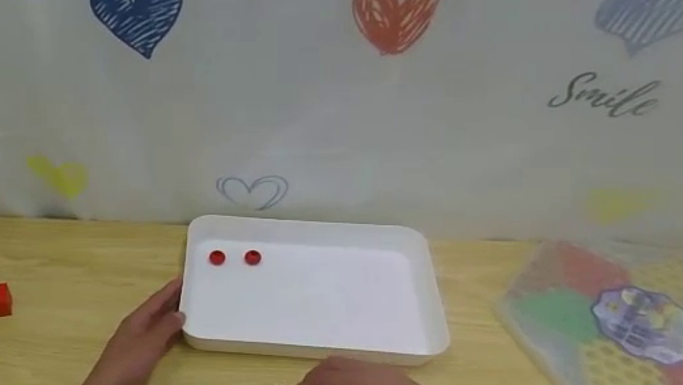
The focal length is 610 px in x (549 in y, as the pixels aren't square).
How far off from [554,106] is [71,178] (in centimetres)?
49.5

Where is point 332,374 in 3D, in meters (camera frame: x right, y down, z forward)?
(-0.005, 0.168, 0.513)

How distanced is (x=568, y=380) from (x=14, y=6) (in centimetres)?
65.1

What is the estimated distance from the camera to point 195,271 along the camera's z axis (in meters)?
0.687

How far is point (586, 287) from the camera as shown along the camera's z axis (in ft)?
2.535

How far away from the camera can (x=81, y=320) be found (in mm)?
604

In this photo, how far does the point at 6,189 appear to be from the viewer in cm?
65.9

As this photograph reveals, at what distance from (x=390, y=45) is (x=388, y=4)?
4.3cm

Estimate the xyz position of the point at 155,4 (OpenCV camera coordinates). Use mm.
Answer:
(-150, -171, 499)

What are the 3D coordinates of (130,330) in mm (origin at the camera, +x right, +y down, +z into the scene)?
(-192, 142, 536)

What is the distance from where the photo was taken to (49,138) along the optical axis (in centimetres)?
60.4

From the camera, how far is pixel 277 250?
2.368ft

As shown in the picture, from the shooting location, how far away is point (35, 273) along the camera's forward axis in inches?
25.26

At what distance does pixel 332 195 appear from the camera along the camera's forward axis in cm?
73.1

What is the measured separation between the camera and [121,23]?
1.686 feet
